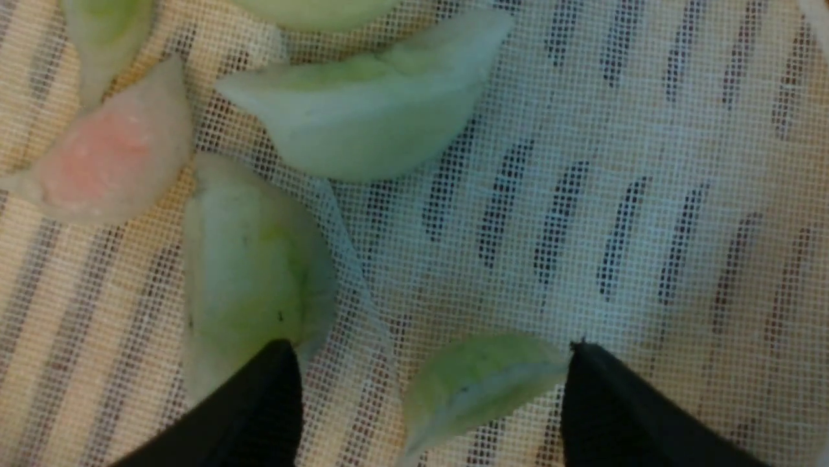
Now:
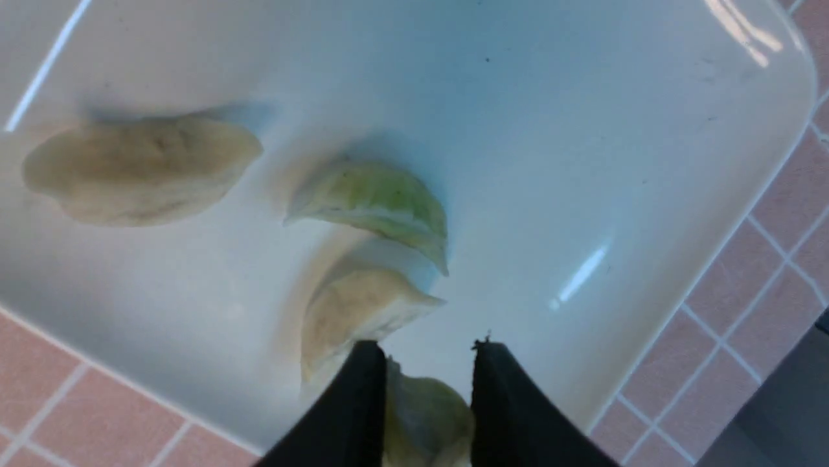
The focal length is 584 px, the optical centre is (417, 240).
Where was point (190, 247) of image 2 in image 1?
out of view
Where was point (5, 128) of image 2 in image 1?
out of view
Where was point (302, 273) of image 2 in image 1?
out of view
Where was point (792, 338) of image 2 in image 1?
out of view
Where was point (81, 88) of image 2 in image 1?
out of view
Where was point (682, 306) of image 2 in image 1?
out of view
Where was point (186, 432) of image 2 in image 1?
out of view
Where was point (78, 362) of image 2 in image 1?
out of view
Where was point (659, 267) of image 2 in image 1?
out of view
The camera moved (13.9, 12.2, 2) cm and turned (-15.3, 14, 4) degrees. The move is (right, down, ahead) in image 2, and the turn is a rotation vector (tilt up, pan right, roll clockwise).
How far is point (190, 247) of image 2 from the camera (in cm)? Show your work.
Match in image 1: out of view, so can't triangulate
Depth ≈ 18.3 cm
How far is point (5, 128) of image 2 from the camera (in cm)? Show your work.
Match in image 1: out of view, so can't triangulate
Depth ≈ 16.0 cm
